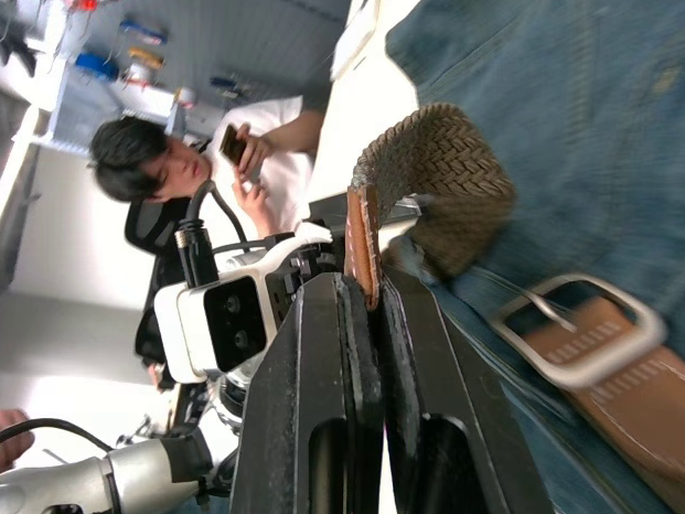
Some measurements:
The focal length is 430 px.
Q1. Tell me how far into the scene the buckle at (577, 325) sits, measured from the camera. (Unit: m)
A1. 0.172

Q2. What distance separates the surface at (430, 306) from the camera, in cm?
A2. 7.4

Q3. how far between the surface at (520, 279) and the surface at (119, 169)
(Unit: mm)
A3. 909

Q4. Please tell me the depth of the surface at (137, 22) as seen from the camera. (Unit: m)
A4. 0.924

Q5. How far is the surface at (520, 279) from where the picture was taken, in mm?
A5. 217

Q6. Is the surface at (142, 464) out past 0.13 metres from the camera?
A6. Yes

